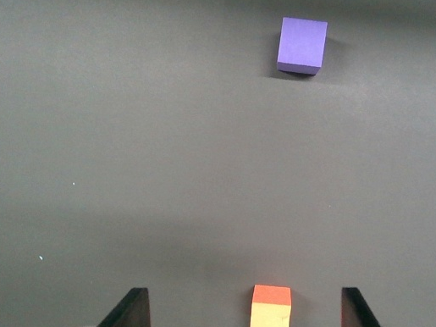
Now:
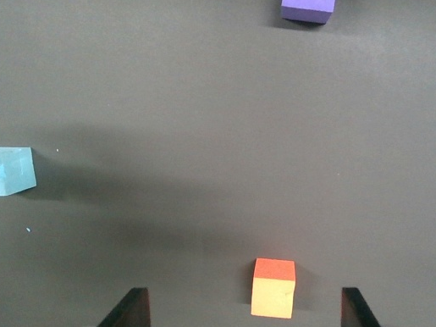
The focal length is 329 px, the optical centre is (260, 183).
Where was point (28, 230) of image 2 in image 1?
[41, 258]
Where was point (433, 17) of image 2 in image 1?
[408, 70]
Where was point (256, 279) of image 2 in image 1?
[254, 304]
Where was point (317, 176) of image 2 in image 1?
[310, 208]
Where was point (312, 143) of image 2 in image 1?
[305, 178]
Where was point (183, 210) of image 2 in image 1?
[187, 239]
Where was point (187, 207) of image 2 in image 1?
[191, 236]
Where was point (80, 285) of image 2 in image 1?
[86, 312]
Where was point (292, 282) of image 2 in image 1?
[288, 307]
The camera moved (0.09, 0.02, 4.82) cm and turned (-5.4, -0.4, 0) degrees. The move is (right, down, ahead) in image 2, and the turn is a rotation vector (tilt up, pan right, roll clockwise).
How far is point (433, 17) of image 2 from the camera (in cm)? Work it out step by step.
Same point in image 1: (408, 70)
Lens distortion: small
Without the rotation = (408, 70) rotated by (5.4, 0.4, 0) degrees = (417, 34)
Parallax in y = 34 - 17 = 17 px
Pixels from centre = 34 - 183 = -149 px
Depth = (focal length · move down - pixels from centre · move ahead) / parallax = (329 · 0.02 - (-149) · 4.82) / 17 = (6.58 - (-718.18)) / 17 = 724.76 / 17 = 42.6 cm
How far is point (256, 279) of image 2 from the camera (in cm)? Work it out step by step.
Same point in image 1: (254, 304)
Lens distortion: small
Without the rotation = (254, 304) rotated by (5.4, 0.4, 0) degrees = (256, 270)
Parallax in y = 270 - 279 = -9 px, too small to triangulate
Estimated depth ≈ 46.7 cm
